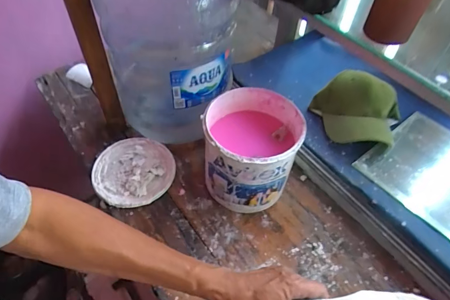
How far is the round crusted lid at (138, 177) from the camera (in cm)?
72.1
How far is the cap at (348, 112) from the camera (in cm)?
74.8
